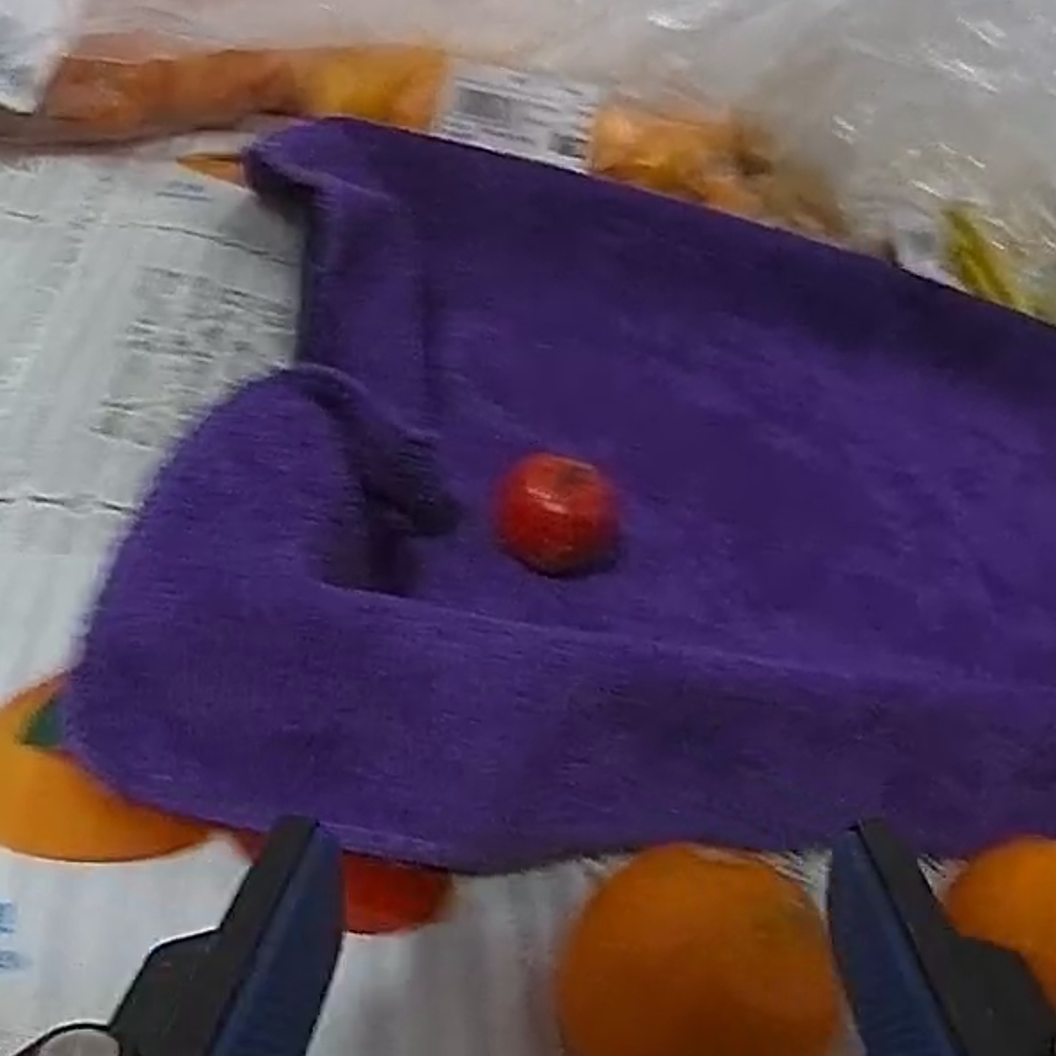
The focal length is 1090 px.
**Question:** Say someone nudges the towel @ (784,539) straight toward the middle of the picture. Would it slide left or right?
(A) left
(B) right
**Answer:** (A)

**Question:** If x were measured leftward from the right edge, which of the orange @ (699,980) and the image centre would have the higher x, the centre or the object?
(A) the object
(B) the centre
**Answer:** (B)

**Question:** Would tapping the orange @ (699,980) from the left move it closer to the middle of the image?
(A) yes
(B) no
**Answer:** (B)

